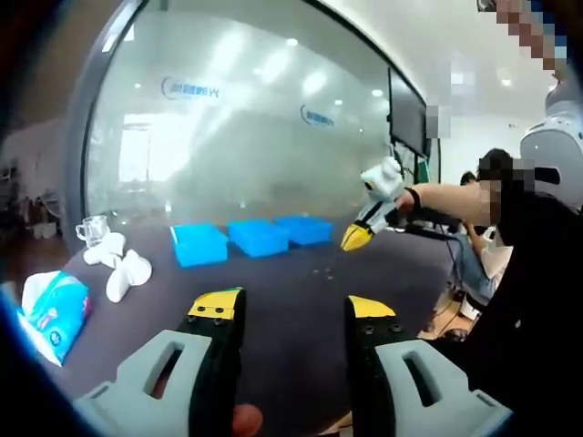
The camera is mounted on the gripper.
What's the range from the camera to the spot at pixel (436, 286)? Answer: 0.309 meters.
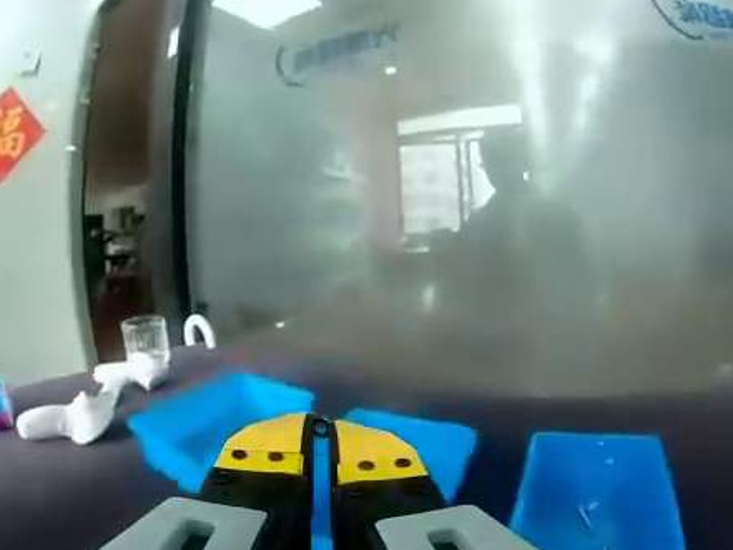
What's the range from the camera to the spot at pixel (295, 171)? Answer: 0.569 meters.
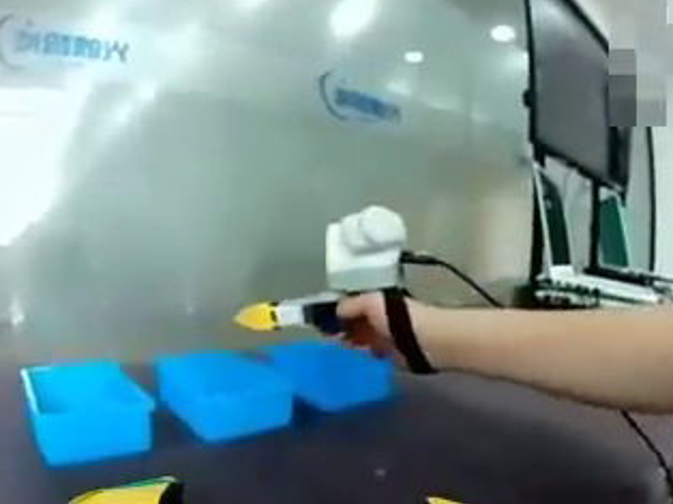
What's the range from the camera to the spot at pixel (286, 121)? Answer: 0.862 meters.
